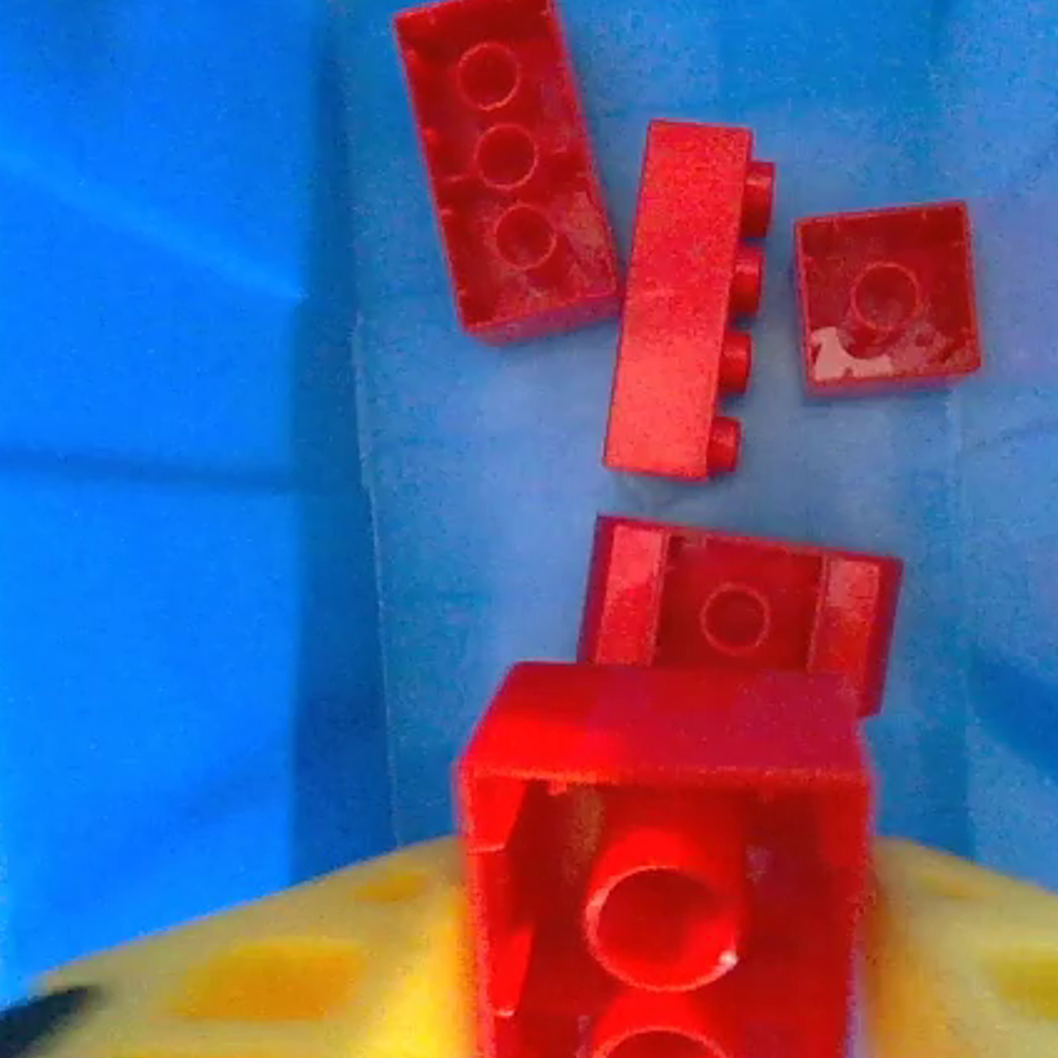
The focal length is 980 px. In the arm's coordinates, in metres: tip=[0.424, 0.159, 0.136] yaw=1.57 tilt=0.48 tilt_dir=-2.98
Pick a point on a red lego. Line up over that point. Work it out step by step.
Red lego: pixel (667, 912)
Spot straight below the gripper: (675, 887)
Error right in the picture ≈ 0.000 m
Error up in the picture ≈ 0.001 m
Picture right, in the arm's axes = (cos(yaw), sin(yaw)) = (cos(1.57), sin(1.57)) = (0.001, 1.000)
Picture up, in the arm's axes = (-sin(yaw), cos(yaw)) = (-1.000, 0.001)
Move = error right * picture right + error up * picture up = 0.000 * (0.001, 1.000) + 0.001 * (-1.000, 0.001) = (-0.001, 0.000) m
Goal = tip + move = (0.424, 0.159) + (-0.001, 0.000) = (0.423, 0.159) m
Distance to move = sqrt((-0.001)^2 + 0.000^2) = 0.001 m
Lined up already (within 0.02 m)? 0.001 < 0.02, so yes
